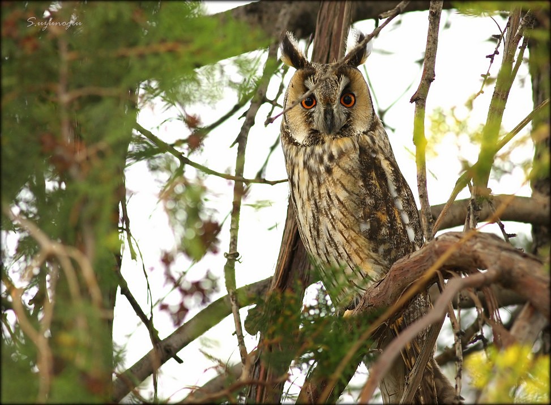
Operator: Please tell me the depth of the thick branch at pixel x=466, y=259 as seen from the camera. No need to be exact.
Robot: 81cm
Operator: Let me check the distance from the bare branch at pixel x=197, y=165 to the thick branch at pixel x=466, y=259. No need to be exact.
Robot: 29cm
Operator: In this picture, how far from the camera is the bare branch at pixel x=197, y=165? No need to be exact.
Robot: 93cm
